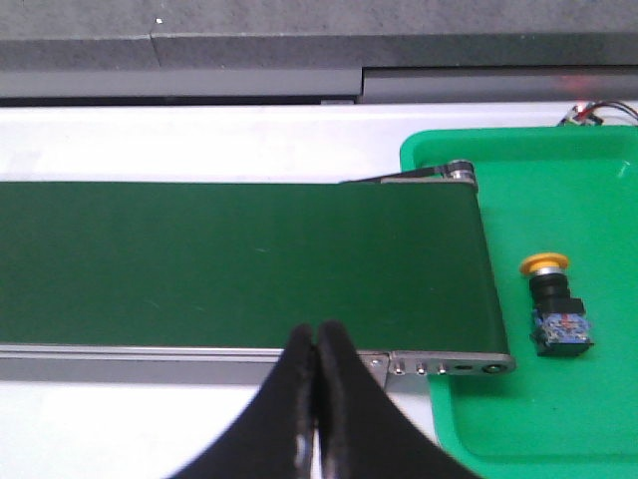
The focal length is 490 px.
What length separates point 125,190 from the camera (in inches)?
16.39

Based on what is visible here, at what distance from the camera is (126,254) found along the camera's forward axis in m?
0.377

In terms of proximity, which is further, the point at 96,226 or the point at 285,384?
the point at 96,226

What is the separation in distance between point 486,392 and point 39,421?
0.337 meters

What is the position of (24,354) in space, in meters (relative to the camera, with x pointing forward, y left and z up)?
(0.336, 0.198, -0.086)

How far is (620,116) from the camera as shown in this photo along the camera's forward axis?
54.7 cm

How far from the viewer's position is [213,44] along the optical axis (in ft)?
1.693

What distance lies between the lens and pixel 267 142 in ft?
1.794

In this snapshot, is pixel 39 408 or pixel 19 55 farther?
pixel 19 55

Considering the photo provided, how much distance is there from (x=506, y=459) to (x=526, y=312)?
0.131 metres

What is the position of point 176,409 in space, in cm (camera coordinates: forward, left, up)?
(37.5, 10.5, -13.8)

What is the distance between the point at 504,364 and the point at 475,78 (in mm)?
354

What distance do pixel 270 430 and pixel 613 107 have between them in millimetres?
615

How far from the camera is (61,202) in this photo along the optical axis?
1.343 feet

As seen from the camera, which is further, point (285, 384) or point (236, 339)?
point (236, 339)

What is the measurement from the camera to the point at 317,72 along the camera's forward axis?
54.9cm

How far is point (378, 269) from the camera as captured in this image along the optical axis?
1.195 feet

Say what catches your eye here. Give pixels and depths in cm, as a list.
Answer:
- white worktop (200,145): 54.6 cm
- bright green plastic tray (588,420): 35.6 cm
- dark green conveyor belt (240,263): 37.0 cm
